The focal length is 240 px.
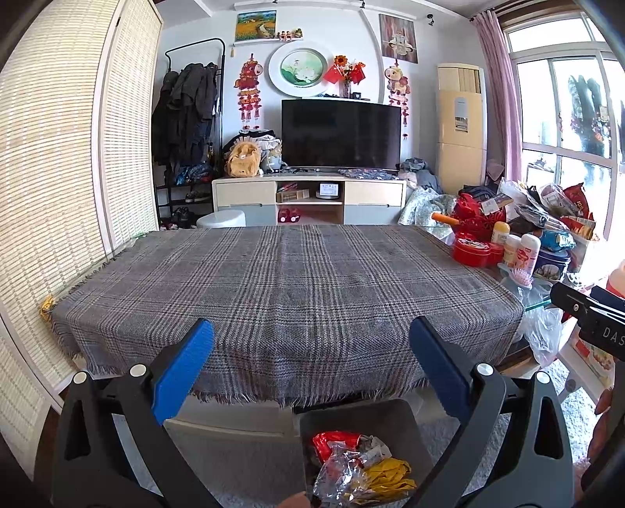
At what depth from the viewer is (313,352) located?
29.3 cm

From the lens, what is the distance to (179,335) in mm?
287

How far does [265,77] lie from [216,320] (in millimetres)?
2305

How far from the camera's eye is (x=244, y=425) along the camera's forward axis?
1.370ft

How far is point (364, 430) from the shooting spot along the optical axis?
1.052ft

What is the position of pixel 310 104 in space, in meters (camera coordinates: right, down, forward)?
(-0.024, -1.280, 1.803)

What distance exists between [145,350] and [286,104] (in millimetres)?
2075

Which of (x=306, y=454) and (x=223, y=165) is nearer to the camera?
(x=306, y=454)

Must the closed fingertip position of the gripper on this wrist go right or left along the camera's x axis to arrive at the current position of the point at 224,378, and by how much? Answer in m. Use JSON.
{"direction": "left", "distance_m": 0.130}

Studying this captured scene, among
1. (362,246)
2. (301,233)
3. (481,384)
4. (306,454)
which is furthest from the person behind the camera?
(301,233)

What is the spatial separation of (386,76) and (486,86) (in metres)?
1.012

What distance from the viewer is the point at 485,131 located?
58.62 inches

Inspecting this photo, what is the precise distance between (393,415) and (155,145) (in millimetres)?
2438

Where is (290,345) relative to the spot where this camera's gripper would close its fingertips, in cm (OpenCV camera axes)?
(-2.9, 8.5, 16.2)

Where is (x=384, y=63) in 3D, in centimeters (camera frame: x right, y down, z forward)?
(71.0, -186.7, 175.7)

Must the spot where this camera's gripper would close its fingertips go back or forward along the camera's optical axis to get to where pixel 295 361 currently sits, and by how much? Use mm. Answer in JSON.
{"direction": "forward", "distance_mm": 166}

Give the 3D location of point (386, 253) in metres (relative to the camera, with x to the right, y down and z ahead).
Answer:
(0.180, 0.002, 0.574)

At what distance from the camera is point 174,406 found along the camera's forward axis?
65mm

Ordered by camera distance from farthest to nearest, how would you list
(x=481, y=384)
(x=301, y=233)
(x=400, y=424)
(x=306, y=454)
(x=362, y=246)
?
1. (x=301, y=233)
2. (x=362, y=246)
3. (x=400, y=424)
4. (x=306, y=454)
5. (x=481, y=384)

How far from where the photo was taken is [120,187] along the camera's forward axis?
0.646 meters

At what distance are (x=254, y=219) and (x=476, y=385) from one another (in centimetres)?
182.1

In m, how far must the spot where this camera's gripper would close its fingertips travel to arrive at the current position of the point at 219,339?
0.219

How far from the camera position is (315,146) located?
194.9 cm

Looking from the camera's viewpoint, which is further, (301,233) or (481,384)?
(301,233)

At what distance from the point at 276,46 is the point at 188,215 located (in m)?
1.860

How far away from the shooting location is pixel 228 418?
0.413m
